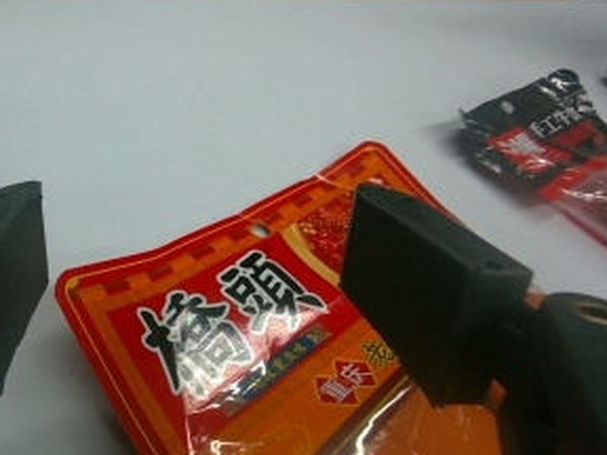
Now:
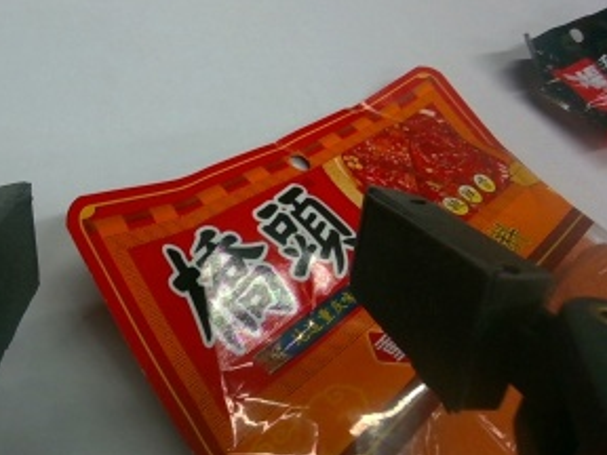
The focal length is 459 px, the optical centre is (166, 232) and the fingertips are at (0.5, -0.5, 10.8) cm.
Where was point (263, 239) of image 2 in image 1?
[225, 299]
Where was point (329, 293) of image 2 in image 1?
[283, 345]
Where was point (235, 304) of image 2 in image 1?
[199, 356]
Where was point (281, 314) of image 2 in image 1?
[240, 364]
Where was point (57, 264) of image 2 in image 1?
[47, 328]
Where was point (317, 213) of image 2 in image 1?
[273, 275]
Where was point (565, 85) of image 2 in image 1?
[498, 151]
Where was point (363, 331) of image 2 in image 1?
[311, 377]
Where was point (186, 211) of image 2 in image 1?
[158, 278]
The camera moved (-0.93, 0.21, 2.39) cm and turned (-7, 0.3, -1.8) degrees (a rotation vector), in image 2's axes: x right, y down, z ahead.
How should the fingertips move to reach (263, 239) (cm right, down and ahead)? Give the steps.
Match in image 1: (225, 299)
Lens distortion: small
Without the rotation = (225, 299) rotated by (7, -0.3, 1.8) degrees = (221, 244)
Parallax in x = 221 - 263 = -42 px
Pixels from centre = 221 - 166 = 55 px
Depth = (focal length · move right - pixels from centre · move ahead) / parallax = (459 · (-0.93) - 55 · 2.39) / (-42) = (-426.87 - 131.45) / (-42) = -558.32 / (-42) = 13.3 cm
Right of the camera = (x - centre x) · depth / focal length = (263 - 166) · 13.3 / 459 = 2.8 cm
Down from the camera = (y - centre y) · depth / focal length = (239 - 232) · 13.3 / 459 = 0.2 cm
Offset = (right, down, depth) - fingertips = (2.8, 0.2, 13.3) - (0.5, -0.5, 10.8) = (2.3, 0.7, 2.5) cm
Between the fingers? no
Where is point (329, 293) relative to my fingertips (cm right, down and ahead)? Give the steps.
Match in image 1: (283, 345)
Lens distortion: small
Without the rotation = (283, 345) rotated by (7, -0.3, 1.8) degrees = (275, 290)
Parallax in x = 275 - 329 = -54 px
Pixels from centre = 275 - 166 = 109 px
Depth = (focal length · move right - pixels from centre · move ahead) / parallax = (459 · (-0.93) - 109 · 2.39) / (-54) = (-426.87 - 260.51) / (-54) = -687.38 / (-54) = 12.7 cm
Right of the camera = (x - centre x) · depth / focal length = (329 - 166) · 12.7 / 459 = 4.5 cm
Down from the camera = (y - centre y) · depth / focal length = (293 - 232) · 12.7 / 459 = 1.7 cm
Offset = (right, down, depth) - fingertips = (4.5, 1.7, 12.7) - (0.5, -0.5, 10.8) = (4.0, 2.2, 1.9) cm
Between the fingers? no
